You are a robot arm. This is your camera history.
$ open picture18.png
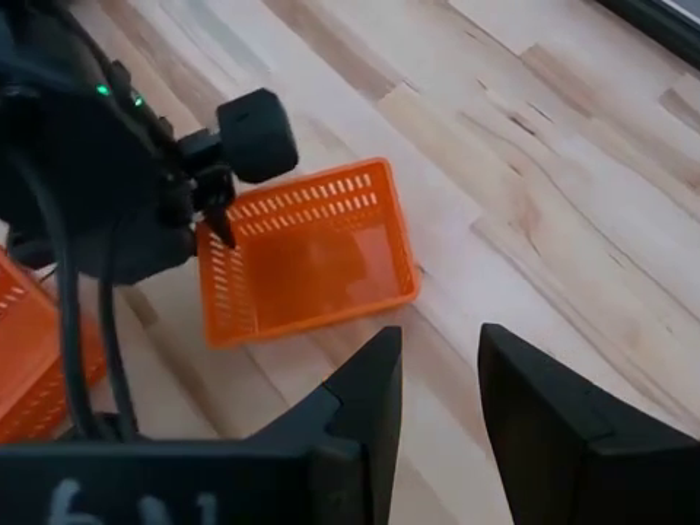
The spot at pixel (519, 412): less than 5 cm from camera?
no
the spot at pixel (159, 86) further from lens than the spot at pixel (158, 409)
yes
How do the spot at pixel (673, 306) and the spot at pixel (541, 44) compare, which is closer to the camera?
the spot at pixel (673, 306)
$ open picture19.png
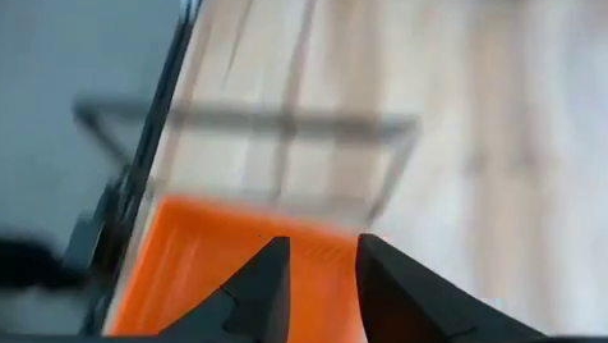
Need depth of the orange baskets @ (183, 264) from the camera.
33.6 cm
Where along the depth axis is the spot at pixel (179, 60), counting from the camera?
47.3 cm
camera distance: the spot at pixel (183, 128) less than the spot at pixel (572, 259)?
no
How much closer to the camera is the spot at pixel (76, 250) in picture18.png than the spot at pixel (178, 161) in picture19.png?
19.3 cm
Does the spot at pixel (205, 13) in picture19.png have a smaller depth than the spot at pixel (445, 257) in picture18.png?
no
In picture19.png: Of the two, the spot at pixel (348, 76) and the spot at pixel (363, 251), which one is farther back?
the spot at pixel (348, 76)
